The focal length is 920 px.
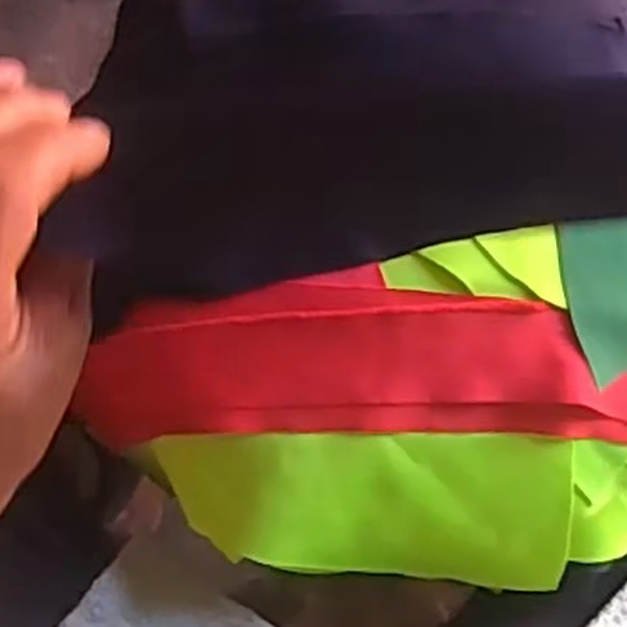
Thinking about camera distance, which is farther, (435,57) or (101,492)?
(101,492)

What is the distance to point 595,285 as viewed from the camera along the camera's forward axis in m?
0.429

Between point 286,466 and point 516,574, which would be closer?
point 286,466

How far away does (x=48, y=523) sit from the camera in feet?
2.328

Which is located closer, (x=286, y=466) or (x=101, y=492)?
(x=286, y=466)

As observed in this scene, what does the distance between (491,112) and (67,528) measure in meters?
0.469

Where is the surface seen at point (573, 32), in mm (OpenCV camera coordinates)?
(131, -141, 454)

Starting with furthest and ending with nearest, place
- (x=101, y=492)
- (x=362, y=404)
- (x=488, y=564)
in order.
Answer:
(x=101, y=492)
(x=488, y=564)
(x=362, y=404)

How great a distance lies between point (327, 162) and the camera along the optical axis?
430 mm

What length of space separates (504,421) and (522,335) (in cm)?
3.9

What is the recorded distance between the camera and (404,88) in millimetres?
431

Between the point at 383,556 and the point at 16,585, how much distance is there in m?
0.376

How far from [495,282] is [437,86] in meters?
0.097

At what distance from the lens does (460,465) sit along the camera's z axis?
42.5 centimetres

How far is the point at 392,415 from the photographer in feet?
1.365

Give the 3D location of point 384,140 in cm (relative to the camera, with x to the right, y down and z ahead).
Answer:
(3.4, -8.2, 43.1)

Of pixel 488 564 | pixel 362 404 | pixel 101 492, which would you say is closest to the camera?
pixel 362 404

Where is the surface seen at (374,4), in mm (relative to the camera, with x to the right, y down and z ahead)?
(30, -152, 441)

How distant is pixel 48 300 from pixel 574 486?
28.1 centimetres

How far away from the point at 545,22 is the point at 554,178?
84 millimetres

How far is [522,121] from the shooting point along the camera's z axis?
1.419ft

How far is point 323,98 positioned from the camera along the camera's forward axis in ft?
1.413

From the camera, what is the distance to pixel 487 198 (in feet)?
1.416
